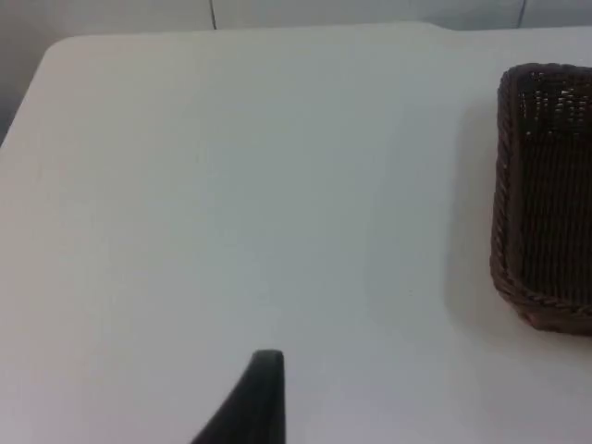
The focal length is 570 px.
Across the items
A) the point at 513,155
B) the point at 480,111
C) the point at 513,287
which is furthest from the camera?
the point at 480,111

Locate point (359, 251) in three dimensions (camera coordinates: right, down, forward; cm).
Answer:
(5.3, 1.7, 50.0)

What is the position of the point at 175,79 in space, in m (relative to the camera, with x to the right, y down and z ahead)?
(-0.148, -0.182, 0.678)

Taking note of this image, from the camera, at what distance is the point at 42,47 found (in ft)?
2.471

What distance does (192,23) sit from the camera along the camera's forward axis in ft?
2.415

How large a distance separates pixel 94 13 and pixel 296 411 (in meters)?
0.571

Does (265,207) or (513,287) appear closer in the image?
(513,287)

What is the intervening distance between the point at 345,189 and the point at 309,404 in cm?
22.0

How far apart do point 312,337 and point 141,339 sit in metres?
0.135

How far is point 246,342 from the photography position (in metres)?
0.446

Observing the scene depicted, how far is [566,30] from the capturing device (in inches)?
28.31

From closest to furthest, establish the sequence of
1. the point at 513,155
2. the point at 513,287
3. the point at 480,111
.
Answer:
the point at 513,287, the point at 513,155, the point at 480,111

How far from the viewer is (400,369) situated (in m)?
0.426

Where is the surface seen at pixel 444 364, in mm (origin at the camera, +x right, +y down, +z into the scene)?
(109, 100, 428)

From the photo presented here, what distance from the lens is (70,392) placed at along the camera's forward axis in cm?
42.4

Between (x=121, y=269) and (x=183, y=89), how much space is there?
0.861ft

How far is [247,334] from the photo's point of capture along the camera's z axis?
0.451 metres

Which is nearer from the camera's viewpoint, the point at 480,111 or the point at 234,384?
the point at 234,384

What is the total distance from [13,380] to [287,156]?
31.7cm

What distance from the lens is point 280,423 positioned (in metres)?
0.141

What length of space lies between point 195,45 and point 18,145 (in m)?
0.250

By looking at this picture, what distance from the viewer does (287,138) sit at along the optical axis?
0.602 meters

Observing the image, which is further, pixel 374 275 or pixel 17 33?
pixel 17 33
